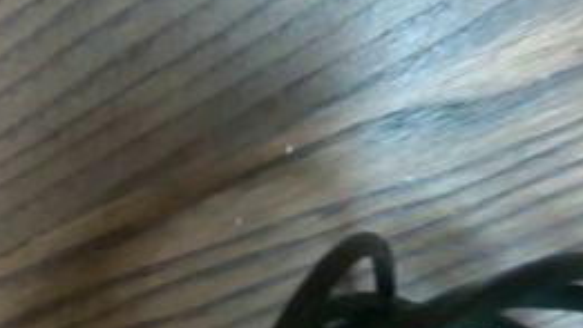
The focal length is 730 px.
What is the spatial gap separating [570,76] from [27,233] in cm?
12.2

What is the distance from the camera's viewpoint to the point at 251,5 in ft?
0.507

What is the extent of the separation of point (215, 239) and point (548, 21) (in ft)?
0.274

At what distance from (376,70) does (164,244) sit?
0.060 m

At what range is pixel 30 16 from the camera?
6.04 inches

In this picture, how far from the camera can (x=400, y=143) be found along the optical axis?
15.9 centimetres

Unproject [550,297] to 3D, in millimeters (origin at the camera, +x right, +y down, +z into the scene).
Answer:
(52, 27, 157)

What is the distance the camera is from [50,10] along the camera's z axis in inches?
6.04

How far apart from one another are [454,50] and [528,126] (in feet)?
0.073

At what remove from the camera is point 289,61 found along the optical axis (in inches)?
6.15

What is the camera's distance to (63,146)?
157 mm

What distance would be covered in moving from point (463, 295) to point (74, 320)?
0.280 ft

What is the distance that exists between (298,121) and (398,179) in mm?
25

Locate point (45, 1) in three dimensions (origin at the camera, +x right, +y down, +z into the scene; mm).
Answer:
(-54, -36, 153)

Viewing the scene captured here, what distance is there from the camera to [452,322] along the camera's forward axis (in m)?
0.142

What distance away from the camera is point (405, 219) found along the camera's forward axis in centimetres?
16.1

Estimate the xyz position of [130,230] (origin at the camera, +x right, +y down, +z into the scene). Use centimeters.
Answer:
(-3.6, 1.5, 16.0)

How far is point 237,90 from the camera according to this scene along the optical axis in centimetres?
15.7
